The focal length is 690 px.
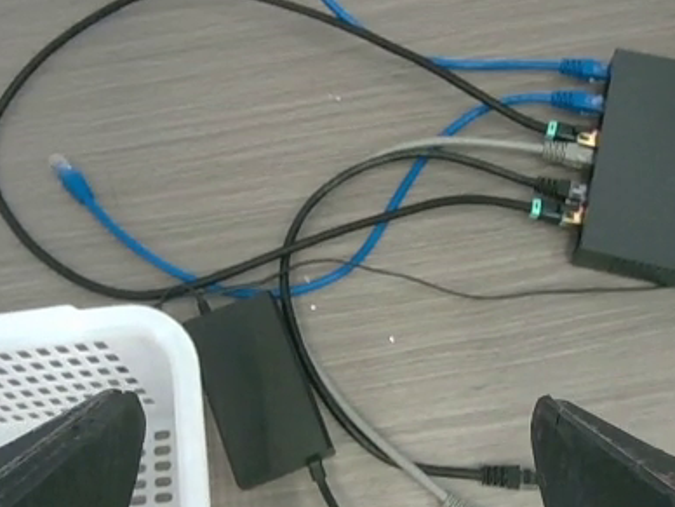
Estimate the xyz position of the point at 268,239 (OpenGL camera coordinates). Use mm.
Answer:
(-46, 9, -468)

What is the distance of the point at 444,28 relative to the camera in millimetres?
529

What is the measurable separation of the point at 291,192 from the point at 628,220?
0.730 ft

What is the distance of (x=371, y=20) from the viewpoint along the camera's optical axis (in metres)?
0.537

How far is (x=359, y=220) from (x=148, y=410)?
18.2cm

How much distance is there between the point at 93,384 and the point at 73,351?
39 mm

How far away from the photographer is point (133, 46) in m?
0.541

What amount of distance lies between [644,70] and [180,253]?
1.113 ft

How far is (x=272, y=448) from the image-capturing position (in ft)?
1.285

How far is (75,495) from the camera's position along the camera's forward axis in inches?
4.31

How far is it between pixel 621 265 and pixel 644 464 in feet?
1.176

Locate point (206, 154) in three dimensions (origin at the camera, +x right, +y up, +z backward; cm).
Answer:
(-9.3, 7.0, -49.8)

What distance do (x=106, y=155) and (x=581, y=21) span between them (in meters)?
0.365

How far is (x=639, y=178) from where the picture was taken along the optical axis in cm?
43.9

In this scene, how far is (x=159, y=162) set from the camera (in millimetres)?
498

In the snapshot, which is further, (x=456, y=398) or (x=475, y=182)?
(x=475, y=182)

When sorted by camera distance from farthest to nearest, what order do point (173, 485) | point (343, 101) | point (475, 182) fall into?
point (343, 101)
point (475, 182)
point (173, 485)

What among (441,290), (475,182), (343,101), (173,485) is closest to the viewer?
(173,485)

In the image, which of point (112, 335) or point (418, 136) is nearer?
point (112, 335)

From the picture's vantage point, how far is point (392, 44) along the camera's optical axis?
512 millimetres

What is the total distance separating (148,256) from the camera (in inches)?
18.24

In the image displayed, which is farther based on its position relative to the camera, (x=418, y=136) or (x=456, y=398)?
(x=418, y=136)

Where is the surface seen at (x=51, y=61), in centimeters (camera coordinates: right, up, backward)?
(-21.9, 14.5, -54.1)
